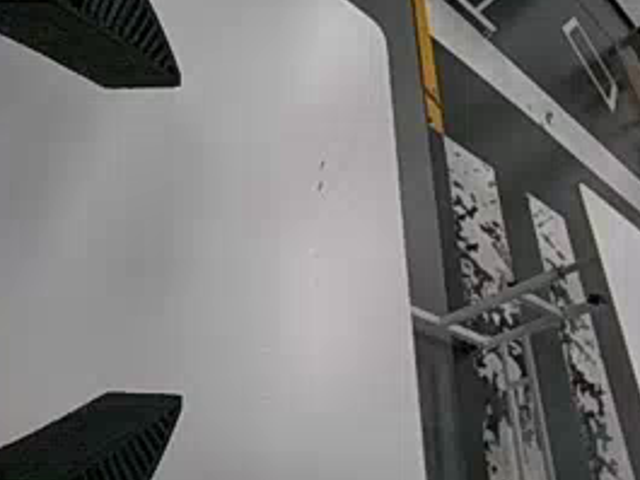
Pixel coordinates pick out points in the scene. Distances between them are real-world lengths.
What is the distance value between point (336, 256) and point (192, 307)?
19.3 cm

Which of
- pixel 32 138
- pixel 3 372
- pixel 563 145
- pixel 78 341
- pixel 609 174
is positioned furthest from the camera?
pixel 609 174

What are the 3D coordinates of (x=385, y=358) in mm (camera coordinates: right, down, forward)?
(73, 131, 576)

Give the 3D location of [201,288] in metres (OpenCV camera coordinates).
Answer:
(-0.102, 0.043, 0.476)

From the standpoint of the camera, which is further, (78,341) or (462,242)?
(462,242)

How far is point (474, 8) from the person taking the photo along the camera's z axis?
3495 millimetres

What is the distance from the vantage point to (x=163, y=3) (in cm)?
60.4

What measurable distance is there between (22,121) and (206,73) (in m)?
0.211

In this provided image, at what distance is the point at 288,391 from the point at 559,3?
6.820 meters

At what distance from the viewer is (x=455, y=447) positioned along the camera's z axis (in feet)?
5.449

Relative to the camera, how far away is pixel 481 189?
2552 mm

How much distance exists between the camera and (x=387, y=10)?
2.825 m

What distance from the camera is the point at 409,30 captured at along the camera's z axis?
2892 mm

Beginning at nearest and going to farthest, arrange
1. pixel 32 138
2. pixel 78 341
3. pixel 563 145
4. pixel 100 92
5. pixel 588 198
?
1. pixel 78 341
2. pixel 32 138
3. pixel 100 92
4. pixel 588 198
5. pixel 563 145

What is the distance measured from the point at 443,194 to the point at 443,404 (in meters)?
0.965

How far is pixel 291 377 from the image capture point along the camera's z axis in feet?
1.612

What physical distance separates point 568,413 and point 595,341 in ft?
2.135

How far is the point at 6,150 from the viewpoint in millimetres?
425

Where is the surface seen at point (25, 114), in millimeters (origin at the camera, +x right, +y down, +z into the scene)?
(-235, -101, 447)

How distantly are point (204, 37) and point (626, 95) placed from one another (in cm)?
709.9

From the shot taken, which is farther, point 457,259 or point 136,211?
point 457,259

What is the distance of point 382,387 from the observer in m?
0.555

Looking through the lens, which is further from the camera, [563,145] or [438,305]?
[563,145]
